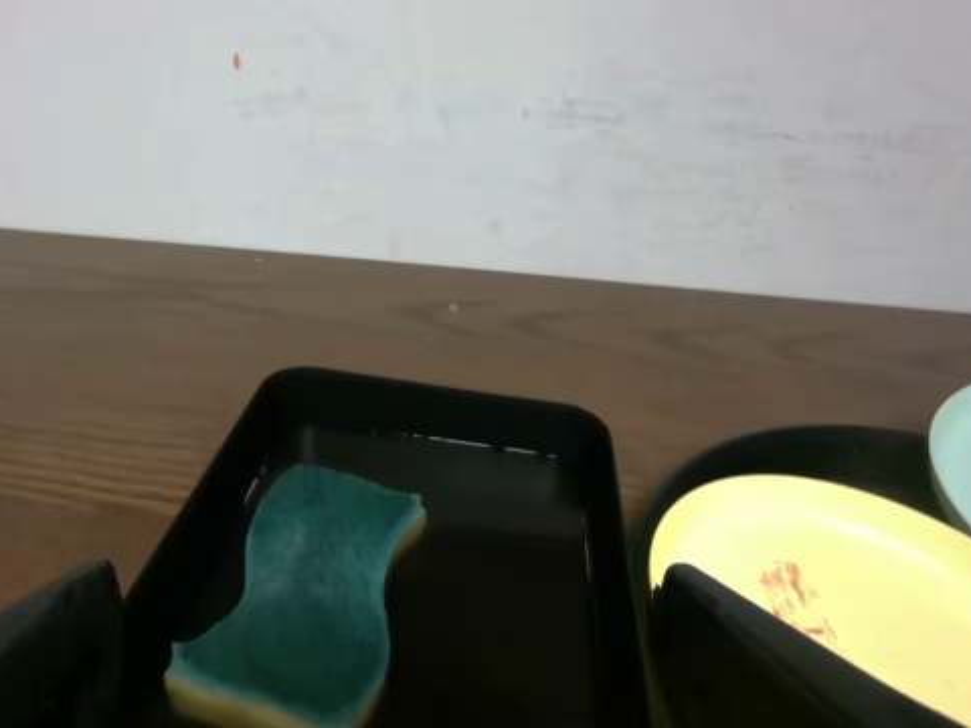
**Question:** Which direction and how far sideways to align the fingertips with the tray at pixel [512, 615]?
**Answer:** 0.05 m right

**Question:** How much should the claw move across and up or down to aim at the green sponge?
**Answer:** 0.04 m left; 0.13 m down

**Question:** Check whether the plate at pixel [872, 577] sits less than 0.19 m away from the jaw tips. Yes or no?
**Answer:** No

**Question:** How far away along the pointing direction is the green sponge from the gripper fingertips?
**Answer:** 0.09 m

